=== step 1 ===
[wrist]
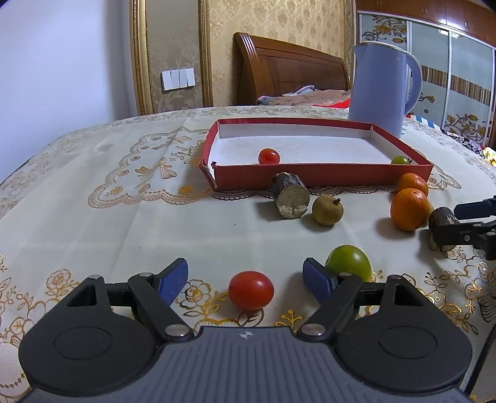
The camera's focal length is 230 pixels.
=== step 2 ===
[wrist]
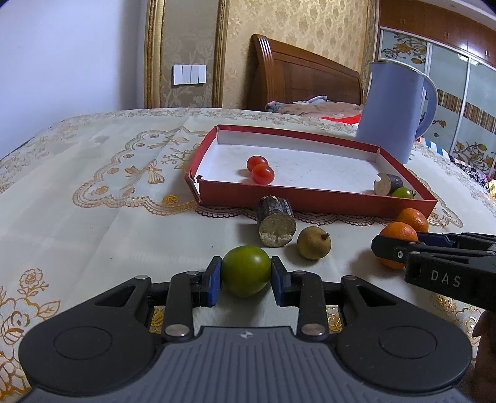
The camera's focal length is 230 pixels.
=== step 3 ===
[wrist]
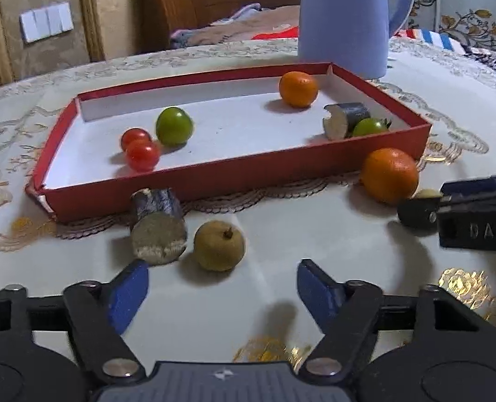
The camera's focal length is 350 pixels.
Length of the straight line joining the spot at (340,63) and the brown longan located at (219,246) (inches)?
15.8
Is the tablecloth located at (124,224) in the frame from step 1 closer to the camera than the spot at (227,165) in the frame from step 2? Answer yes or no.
yes
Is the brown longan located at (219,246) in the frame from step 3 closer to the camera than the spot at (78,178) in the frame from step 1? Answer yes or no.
yes
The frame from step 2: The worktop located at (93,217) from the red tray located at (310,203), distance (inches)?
9.1
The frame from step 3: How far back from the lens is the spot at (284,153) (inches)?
9.3
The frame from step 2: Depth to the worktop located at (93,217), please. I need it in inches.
8.2
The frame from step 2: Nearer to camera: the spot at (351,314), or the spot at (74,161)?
spot at (351,314)
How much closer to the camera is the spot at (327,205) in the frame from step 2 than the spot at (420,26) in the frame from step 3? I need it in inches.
104.3
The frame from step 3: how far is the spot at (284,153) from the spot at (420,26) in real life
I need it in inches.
142.3
